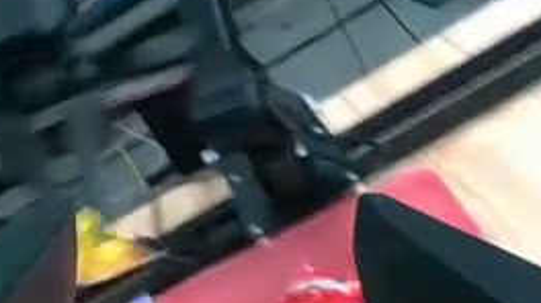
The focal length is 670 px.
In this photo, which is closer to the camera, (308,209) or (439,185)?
(439,185)

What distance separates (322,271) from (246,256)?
0.064 m

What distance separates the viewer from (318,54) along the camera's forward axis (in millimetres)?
2977

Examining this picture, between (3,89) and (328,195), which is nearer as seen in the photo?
(3,89)

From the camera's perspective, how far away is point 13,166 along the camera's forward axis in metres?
0.368

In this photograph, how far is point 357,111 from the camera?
79.7cm

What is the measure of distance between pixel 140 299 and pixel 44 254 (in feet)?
2.081

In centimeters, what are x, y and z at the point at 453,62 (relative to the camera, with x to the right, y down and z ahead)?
(20.2, -10.2, 78.5)

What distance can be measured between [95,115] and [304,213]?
323mm

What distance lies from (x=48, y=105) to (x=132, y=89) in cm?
5.5

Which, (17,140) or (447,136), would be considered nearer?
(17,140)

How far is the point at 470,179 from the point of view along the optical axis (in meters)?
0.627

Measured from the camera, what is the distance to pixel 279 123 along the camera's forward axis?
62.8 centimetres

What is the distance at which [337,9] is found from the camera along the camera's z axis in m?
3.248

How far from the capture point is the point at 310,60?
297.2 cm

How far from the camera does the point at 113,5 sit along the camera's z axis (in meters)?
1.072

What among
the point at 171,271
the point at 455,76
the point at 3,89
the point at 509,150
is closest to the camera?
the point at 3,89

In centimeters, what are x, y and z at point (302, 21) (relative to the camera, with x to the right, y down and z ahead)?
(14.6, -65.0, 334.2)

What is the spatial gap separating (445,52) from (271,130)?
0.290 meters

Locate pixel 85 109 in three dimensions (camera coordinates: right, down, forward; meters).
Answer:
(-0.108, -0.024, 0.376)

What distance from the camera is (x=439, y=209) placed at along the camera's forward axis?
55.2 cm

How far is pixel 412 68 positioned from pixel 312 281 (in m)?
0.367

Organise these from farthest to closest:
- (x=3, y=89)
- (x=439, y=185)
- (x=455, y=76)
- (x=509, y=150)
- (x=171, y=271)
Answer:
(x=455, y=76) > (x=171, y=271) > (x=509, y=150) > (x=439, y=185) > (x=3, y=89)
